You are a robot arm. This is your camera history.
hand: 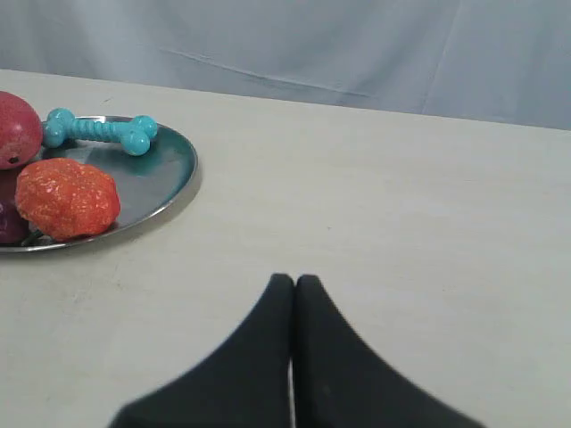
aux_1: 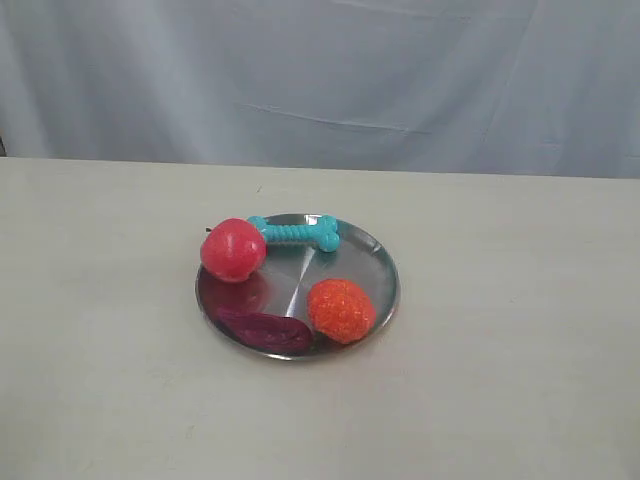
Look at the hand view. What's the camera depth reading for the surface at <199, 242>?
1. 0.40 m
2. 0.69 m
1
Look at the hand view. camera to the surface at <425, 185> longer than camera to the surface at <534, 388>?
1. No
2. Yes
2
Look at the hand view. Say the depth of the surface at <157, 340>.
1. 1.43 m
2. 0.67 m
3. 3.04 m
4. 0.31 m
4
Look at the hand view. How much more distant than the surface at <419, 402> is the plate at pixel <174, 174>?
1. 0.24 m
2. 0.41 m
2
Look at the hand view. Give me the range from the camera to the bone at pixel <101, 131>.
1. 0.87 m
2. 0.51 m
2
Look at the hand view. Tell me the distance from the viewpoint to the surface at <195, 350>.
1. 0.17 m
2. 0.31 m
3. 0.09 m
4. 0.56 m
2
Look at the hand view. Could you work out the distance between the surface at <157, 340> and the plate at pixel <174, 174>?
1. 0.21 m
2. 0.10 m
1
